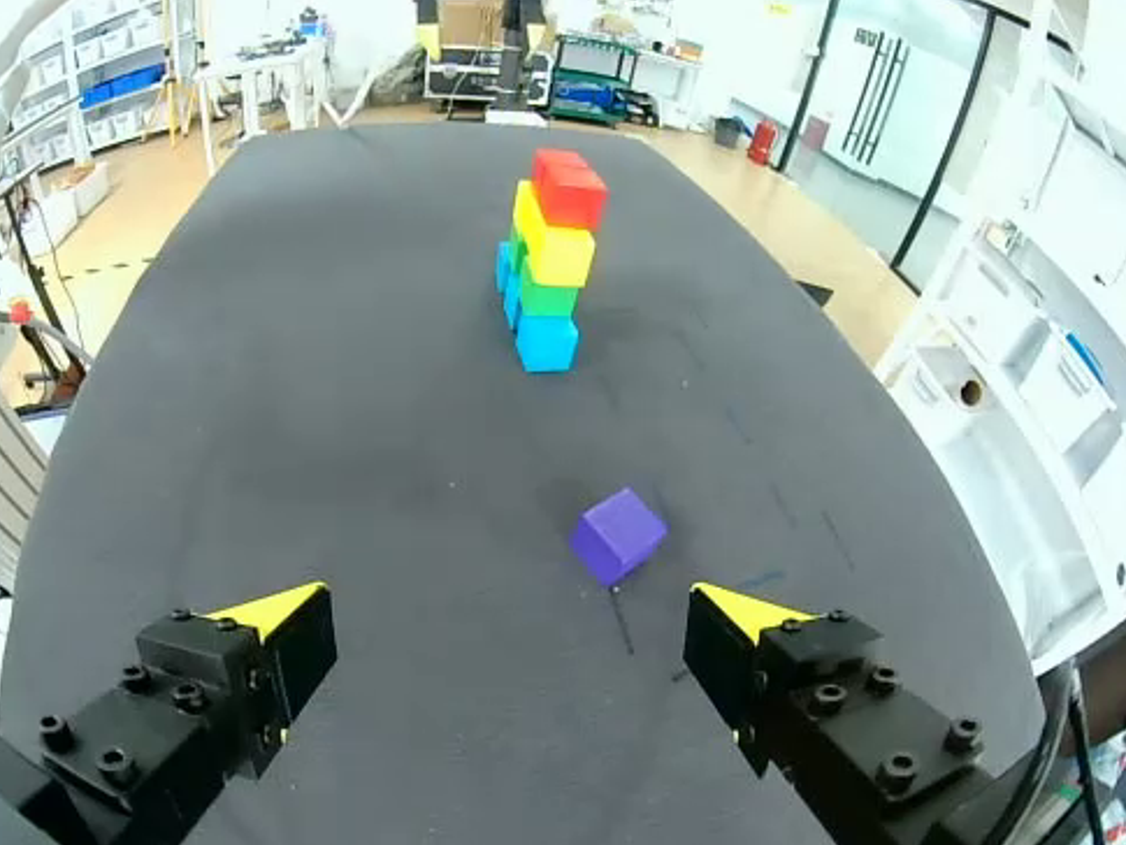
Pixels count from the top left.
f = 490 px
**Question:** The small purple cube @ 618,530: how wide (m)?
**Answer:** 0.040 meters wide.

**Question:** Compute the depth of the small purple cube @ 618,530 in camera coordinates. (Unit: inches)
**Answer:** The depth is 8.3 inches.

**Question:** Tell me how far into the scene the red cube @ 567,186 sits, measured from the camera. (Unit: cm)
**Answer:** Around 25.1 centimeters.

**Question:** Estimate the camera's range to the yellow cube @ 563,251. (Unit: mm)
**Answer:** 268 millimeters, roughly.

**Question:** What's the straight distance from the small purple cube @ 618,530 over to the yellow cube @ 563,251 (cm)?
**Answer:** It's about 15.6 centimeters.

